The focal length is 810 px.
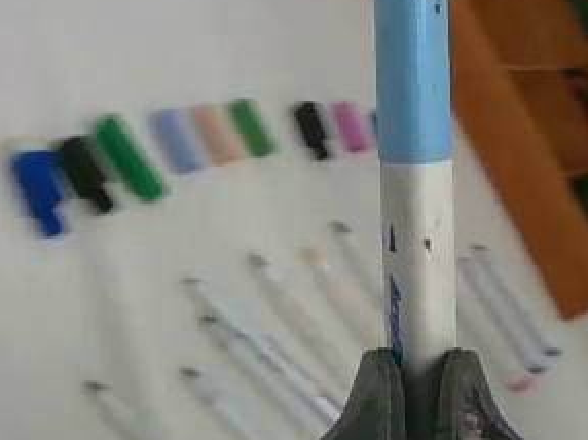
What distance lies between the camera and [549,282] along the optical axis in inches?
20.66

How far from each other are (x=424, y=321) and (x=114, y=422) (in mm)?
201

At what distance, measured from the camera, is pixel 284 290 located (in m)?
0.381

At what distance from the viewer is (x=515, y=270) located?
51.5 cm

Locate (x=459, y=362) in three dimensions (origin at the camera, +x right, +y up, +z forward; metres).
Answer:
(0.027, -0.023, 0.129)

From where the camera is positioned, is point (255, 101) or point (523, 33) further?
point (523, 33)

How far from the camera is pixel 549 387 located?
1.568ft

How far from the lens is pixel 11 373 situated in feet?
0.973

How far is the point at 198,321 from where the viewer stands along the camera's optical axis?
35.2cm

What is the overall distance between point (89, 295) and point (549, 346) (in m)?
0.296

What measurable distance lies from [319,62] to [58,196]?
213mm

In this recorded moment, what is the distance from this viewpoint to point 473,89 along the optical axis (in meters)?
0.543

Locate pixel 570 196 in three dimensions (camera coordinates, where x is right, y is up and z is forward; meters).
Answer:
(0.180, 0.016, 0.505)

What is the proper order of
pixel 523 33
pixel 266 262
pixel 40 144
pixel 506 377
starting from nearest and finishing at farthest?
pixel 40 144 → pixel 266 262 → pixel 506 377 → pixel 523 33

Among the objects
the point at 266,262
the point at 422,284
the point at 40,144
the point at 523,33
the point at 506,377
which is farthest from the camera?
the point at 523,33

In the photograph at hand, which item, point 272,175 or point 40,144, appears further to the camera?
point 272,175

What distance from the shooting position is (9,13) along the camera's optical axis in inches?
14.71

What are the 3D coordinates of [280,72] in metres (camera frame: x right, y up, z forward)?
(-0.006, 0.082, 0.464)

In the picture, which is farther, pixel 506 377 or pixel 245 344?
pixel 506 377

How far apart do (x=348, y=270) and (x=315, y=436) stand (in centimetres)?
9.8

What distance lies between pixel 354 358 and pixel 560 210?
202 mm

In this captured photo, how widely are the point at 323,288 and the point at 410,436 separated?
30.5cm

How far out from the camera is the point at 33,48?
0.372m
